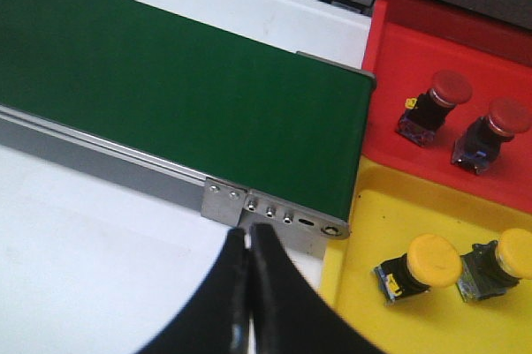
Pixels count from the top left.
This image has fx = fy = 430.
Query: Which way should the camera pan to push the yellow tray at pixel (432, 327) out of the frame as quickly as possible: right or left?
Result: left
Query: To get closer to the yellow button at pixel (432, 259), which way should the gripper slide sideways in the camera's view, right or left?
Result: right
